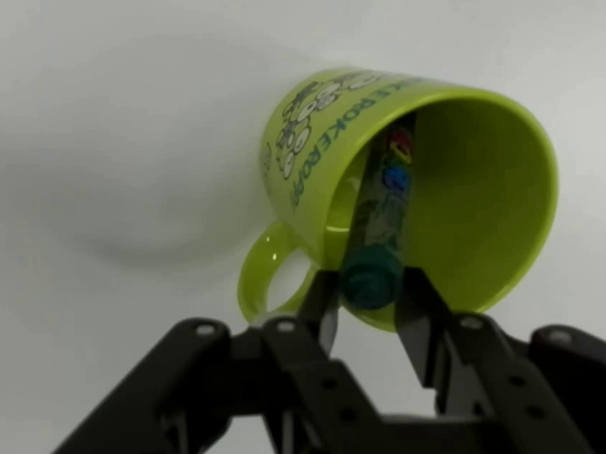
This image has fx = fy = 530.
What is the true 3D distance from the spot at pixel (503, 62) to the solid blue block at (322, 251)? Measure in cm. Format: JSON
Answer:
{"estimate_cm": null}
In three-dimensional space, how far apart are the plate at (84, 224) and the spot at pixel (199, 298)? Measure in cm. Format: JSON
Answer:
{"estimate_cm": null}
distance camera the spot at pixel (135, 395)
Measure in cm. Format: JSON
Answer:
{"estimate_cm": 9.8}
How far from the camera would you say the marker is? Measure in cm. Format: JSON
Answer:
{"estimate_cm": 17.4}
